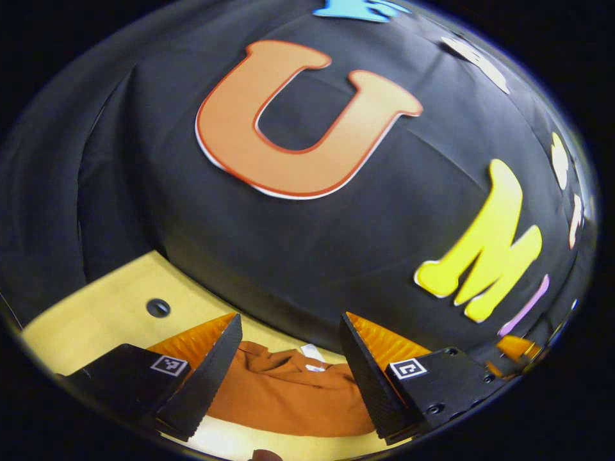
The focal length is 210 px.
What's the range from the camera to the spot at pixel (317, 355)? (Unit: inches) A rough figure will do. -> The estimated depth of the spot at pixel (317, 355) from the camera is 18 inches.
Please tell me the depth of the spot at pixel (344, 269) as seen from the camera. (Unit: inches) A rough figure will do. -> Along the camera's viewing axis, the spot at pixel (344, 269) is 13 inches out.
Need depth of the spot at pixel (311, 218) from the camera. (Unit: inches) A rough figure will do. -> The camera's distance to the spot at pixel (311, 218) comes out to 12 inches.
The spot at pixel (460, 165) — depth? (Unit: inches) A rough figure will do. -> From the lens, the spot at pixel (460, 165) is about 11 inches away.
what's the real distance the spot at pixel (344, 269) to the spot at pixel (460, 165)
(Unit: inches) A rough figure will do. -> Measured point to point, the spot at pixel (344, 269) and the spot at pixel (460, 165) are 12 inches apart.
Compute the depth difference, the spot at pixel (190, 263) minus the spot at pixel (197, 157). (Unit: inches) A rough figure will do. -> The range offset of the spot at pixel (190, 263) beyond the spot at pixel (197, 157) is 5 inches.
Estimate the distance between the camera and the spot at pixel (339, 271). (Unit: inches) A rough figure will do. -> The spot at pixel (339, 271) sits 13 inches from the camera.
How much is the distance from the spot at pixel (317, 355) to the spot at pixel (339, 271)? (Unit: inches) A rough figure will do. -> As the crow flies, the spot at pixel (317, 355) to the spot at pixel (339, 271) is 13 inches.
